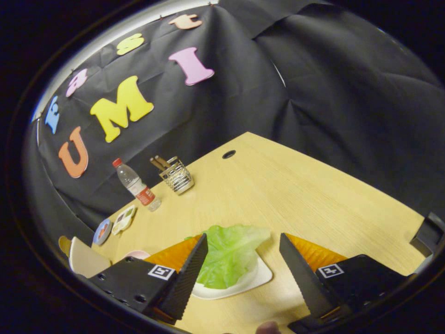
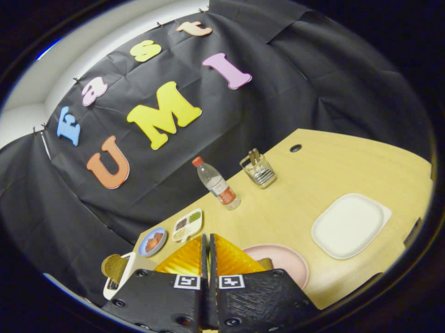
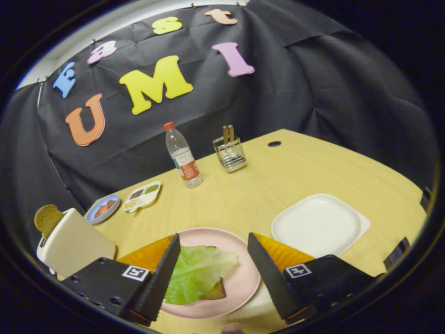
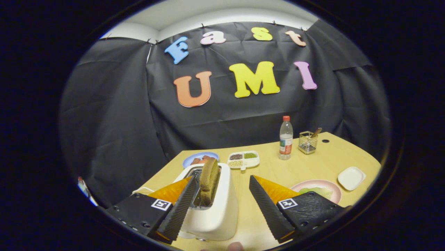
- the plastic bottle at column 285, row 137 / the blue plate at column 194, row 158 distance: 515 mm.
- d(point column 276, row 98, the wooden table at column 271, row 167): 598 mm.
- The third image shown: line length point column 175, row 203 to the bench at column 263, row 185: 261 mm.
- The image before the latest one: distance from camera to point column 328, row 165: 338 mm.
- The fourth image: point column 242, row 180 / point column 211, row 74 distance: 820 mm.
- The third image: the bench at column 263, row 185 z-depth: 368 mm.
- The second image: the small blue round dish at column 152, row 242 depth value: 546 mm.
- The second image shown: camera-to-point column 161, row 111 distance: 730 mm.
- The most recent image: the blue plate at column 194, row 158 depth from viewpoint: 630 mm.
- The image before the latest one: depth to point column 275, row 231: 222 mm.
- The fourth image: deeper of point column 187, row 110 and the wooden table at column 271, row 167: Point column 187, row 110.
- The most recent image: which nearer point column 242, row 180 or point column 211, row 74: Point column 242, row 180.
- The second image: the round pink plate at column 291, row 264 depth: 196 mm.
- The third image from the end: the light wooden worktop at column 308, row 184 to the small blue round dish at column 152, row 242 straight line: 681 mm.
